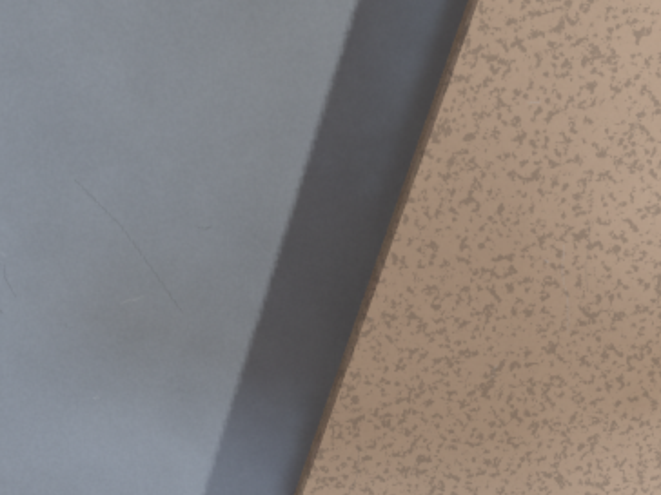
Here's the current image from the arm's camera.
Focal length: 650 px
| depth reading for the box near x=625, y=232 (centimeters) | 11.6 |
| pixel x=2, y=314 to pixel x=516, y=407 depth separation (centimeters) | 3.1 |
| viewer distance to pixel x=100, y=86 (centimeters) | 14.3 |
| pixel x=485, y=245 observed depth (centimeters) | 11.9 |
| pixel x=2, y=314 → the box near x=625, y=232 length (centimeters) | 13.5 |
